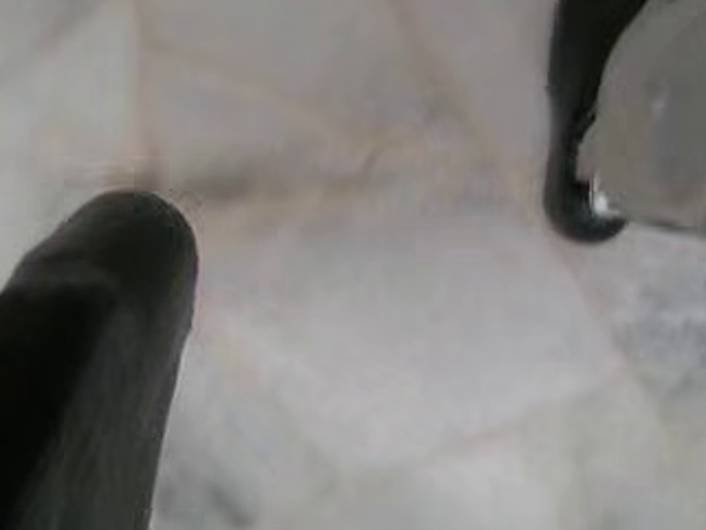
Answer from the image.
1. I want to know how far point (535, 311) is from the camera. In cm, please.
60 cm.
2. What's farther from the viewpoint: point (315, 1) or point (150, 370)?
Point (315, 1).
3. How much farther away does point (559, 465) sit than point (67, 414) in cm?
56 cm.
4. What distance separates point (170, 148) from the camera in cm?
60 cm.
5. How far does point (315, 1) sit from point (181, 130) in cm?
12 cm.
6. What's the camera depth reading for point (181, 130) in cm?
59 cm.
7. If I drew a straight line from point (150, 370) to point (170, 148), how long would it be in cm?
53 cm.
